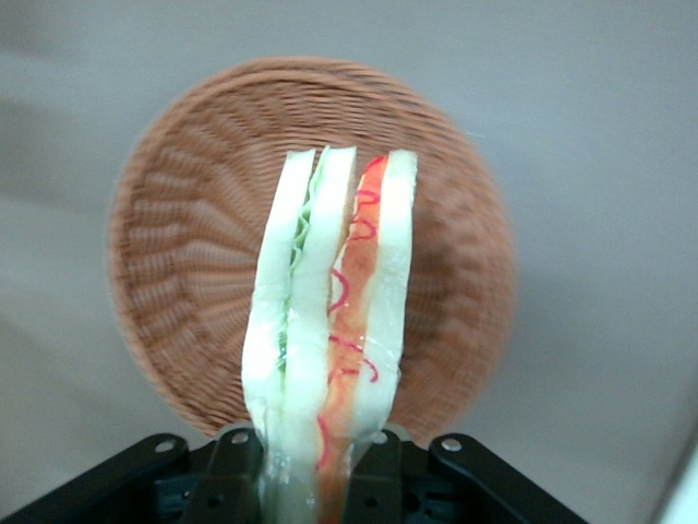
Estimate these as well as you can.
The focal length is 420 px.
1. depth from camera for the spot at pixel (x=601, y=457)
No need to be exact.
approximately 33 cm
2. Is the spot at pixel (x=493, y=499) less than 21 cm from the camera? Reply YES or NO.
YES
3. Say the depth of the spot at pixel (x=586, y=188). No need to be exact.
approximately 30 cm
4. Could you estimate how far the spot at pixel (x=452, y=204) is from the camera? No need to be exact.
approximately 28 cm
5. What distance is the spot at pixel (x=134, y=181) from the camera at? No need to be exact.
approximately 30 cm
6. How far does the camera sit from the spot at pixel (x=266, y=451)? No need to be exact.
approximately 11 cm
